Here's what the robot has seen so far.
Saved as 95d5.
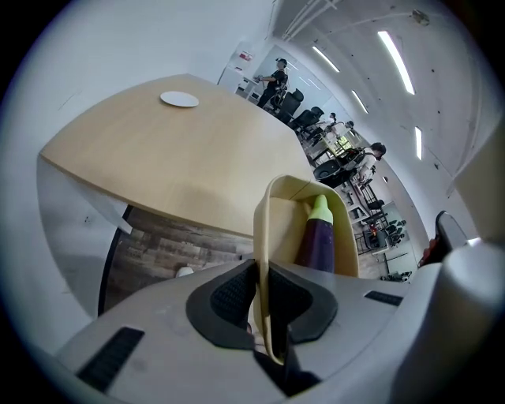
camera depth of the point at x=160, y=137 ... 0.217 m
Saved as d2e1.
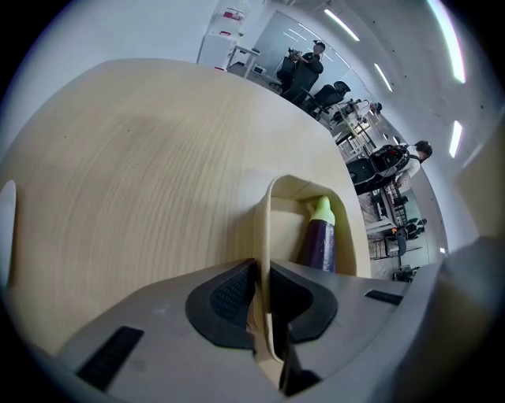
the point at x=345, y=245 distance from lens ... 0.141 m
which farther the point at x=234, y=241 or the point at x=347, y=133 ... the point at x=347, y=133
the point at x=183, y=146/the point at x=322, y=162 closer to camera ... the point at x=183, y=146
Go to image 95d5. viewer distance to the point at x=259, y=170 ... 0.356 m
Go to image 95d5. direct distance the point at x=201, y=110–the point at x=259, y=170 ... 0.317 m
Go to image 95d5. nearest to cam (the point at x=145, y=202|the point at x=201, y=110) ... the point at x=145, y=202
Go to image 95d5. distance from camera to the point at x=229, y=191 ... 0.257 m
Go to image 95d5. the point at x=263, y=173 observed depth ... 0.362 m
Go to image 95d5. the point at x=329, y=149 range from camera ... 2.510 m
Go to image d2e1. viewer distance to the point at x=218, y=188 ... 0.117 m
